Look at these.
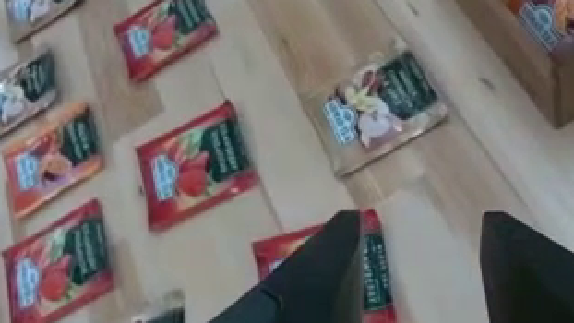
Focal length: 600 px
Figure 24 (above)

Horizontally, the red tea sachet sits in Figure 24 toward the left.
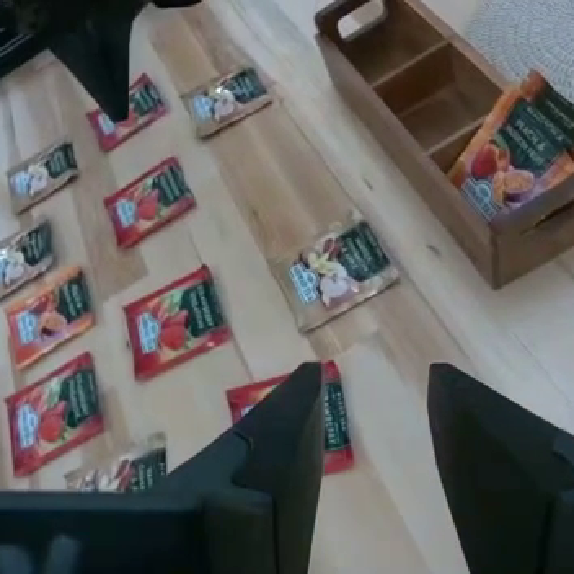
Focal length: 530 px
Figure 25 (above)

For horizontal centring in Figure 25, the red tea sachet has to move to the right.
